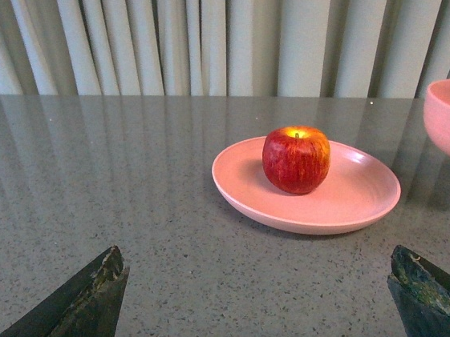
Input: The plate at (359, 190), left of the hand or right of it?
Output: right
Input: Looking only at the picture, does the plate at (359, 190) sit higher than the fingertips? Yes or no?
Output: Yes.
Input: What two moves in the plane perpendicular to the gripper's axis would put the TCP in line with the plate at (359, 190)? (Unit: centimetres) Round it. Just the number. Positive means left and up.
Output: (-14, -11)
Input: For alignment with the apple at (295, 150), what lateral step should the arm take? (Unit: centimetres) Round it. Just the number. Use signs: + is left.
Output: -6
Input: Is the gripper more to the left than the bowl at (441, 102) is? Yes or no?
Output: Yes.
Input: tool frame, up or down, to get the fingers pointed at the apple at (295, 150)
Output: down
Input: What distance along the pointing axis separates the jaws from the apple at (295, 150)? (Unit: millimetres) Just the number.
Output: 206
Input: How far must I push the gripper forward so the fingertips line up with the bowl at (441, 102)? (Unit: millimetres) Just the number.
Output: 213
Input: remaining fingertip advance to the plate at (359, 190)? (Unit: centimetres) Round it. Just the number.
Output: 22
